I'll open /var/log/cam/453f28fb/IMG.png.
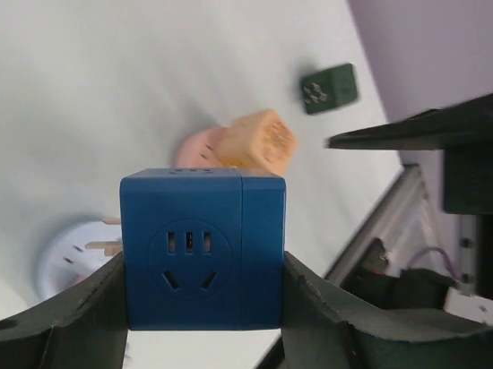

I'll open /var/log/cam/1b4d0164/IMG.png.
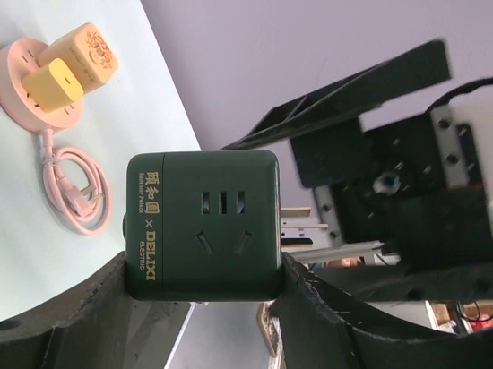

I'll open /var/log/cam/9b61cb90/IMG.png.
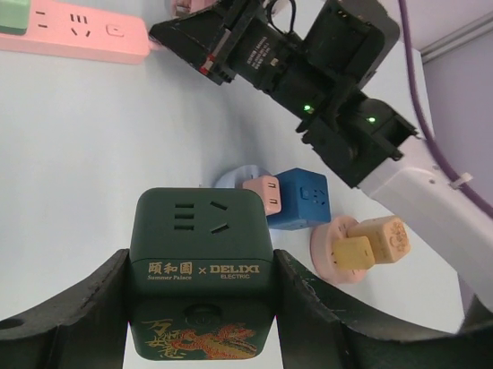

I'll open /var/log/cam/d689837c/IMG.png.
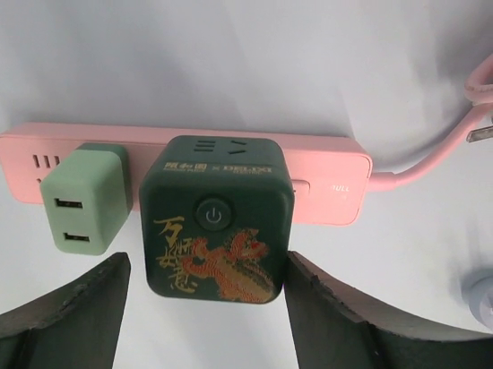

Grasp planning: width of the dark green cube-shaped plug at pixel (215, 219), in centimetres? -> 5.5 centimeters.
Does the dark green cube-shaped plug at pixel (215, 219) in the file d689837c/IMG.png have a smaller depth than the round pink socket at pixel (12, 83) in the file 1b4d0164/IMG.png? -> Yes.
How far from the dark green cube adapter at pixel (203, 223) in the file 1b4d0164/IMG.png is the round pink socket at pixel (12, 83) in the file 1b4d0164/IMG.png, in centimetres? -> 33.3 centimeters.
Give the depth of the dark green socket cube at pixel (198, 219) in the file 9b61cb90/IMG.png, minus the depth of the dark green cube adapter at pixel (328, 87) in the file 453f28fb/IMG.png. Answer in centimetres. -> -33.7 centimeters.
